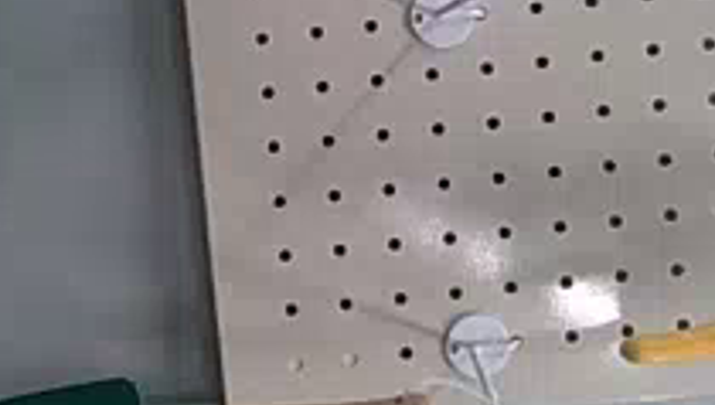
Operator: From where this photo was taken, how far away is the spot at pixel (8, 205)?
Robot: 40.5 centimetres
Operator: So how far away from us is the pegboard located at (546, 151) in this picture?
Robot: 40.4 centimetres
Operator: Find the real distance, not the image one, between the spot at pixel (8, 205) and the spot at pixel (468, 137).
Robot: 26.2 centimetres
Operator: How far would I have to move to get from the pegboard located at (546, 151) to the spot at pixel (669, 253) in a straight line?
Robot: 8.3 centimetres
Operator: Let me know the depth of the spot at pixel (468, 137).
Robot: 39.9 centimetres
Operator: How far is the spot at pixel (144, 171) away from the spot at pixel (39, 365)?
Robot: 13.0 centimetres
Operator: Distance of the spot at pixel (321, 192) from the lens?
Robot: 39.4 centimetres
